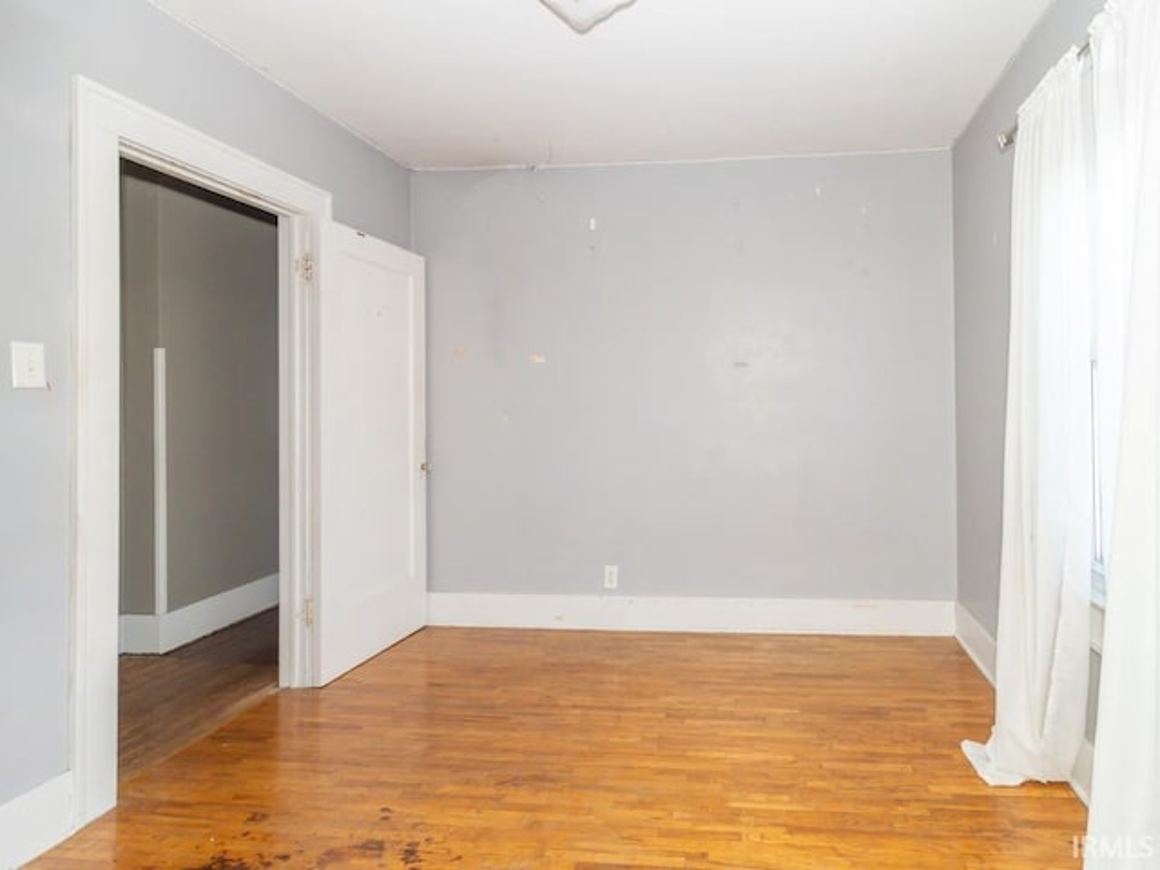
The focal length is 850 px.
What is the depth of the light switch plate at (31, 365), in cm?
229.1
